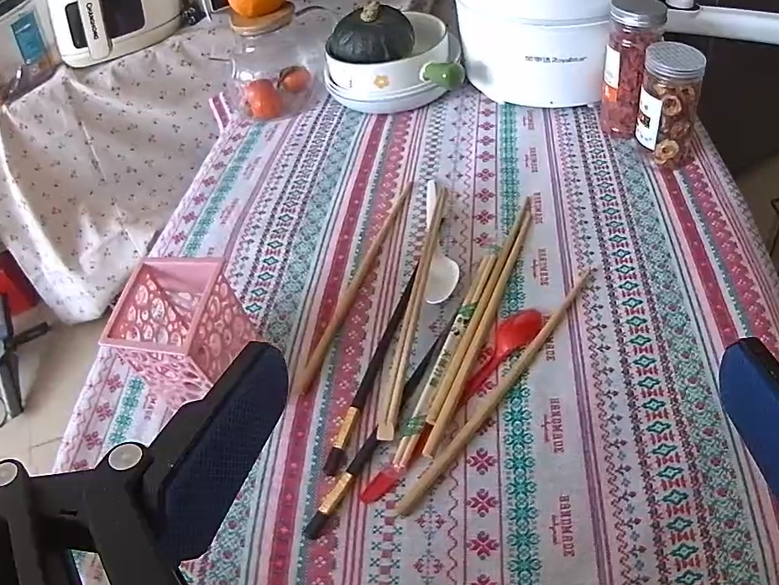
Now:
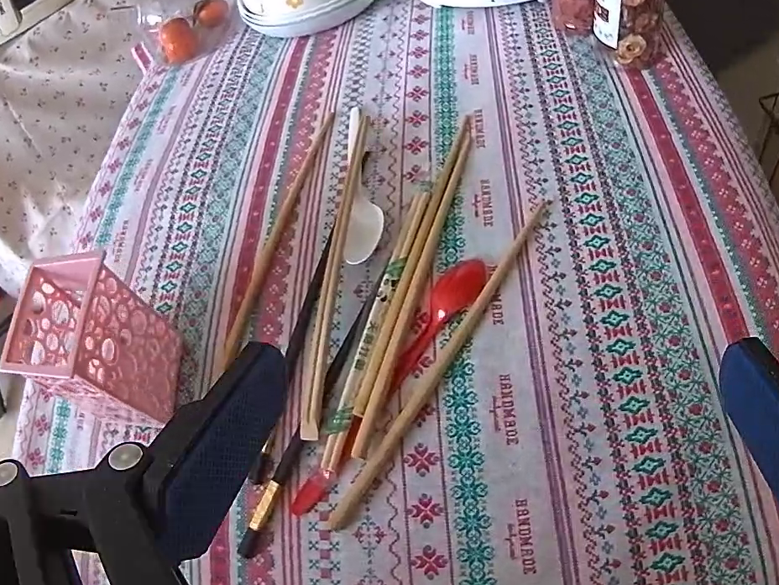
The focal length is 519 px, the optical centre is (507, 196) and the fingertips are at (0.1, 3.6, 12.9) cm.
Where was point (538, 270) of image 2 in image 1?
[584, 321]
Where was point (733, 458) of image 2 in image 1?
[738, 470]
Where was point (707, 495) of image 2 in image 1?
[717, 499]
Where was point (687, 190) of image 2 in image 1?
[707, 267]
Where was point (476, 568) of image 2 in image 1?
[523, 551]
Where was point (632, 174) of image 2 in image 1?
[662, 252]
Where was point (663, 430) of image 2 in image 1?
[682, 446]
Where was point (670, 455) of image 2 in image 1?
[687, 466]
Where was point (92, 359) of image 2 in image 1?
[202, 346]
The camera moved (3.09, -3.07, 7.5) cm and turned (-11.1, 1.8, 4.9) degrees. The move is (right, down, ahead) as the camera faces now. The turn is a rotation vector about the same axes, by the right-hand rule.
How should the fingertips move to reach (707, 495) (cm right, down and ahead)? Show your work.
In image 1: (717, 499)
Lens distortion: significant, but it mostly cancels in the depth
With the camera's turn undone = (717, 499) rotated by (11.1, -1.8, -4.9) degrees = (701, 358)
Parallax in y = 358 - 495 = -137 px
Pixels from centre = 358 - 196 = 162 px
Depth = (focal length * move down - pixels from centre * move ahead) / parallax = (519 * (-3.07) - 162 * 7.5) / (-137) = (-1593.33 - 1215) / (-137) = -2808.33 / (-137) = 20.5 cm
Right of the camera ~ 9.6 cm
Down from the camera ~ 14.3 cm
From the fingertips = (right, down, depth) - fingertips = (9.6, 14.3, 20.5) - (0.1, 3.6, 12.9) = (9.5, 10.7, 7.6) cm
Between the fingers? no
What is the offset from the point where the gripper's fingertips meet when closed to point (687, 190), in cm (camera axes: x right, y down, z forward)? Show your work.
In image 1: (707, 267)
Lens distortion: too large to triangulate
Estimated depth ~ 33.8 cm
Right of the camera ~ 12.3 cm
Down from the camera ~ -0.4 cm
From the fingertips = (right, down, depth) - fingertips = (12.3, -0.4, 33.8) - (0.1, 3.6, 12.9) = (12.2, -4.0, 20.9) cm
Between the fingers? no
